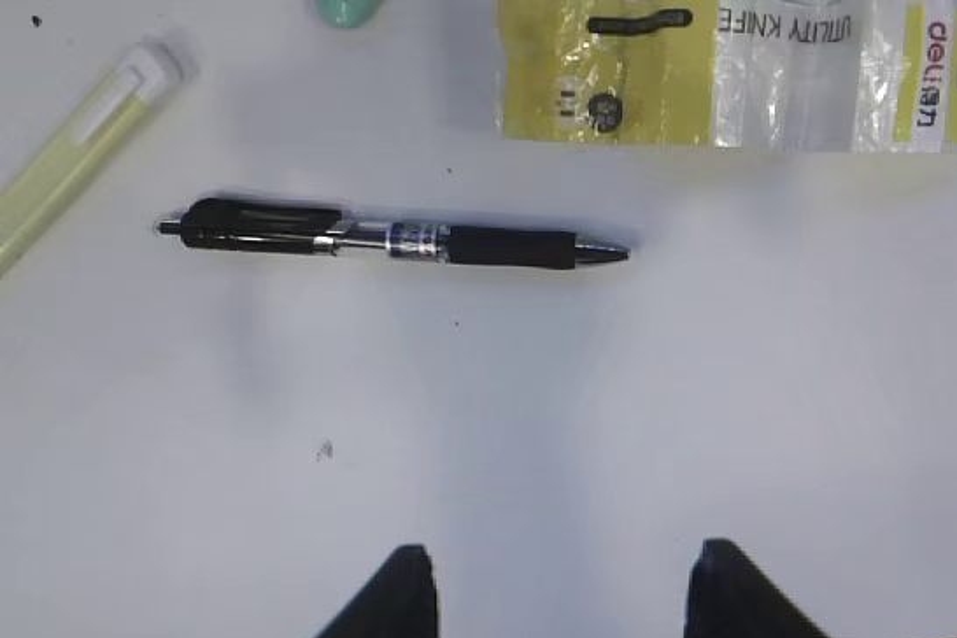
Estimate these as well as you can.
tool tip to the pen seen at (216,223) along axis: 16.5 centimetres
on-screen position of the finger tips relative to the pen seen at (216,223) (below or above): below
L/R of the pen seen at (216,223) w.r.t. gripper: left
